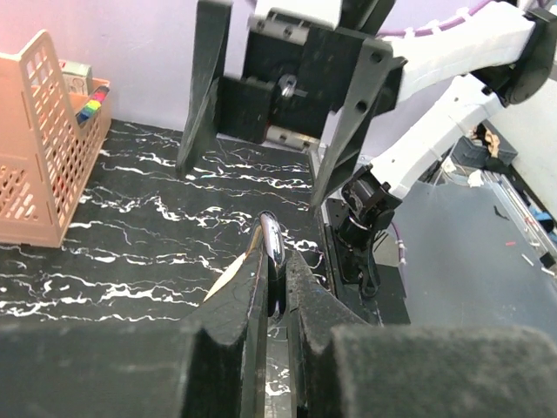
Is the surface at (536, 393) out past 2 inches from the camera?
No
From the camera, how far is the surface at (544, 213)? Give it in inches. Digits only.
93.7
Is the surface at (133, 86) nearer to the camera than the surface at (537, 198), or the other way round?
surface at (133, 86)
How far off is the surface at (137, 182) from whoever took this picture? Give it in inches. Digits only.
25.8
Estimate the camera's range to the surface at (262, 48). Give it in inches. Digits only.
10.9
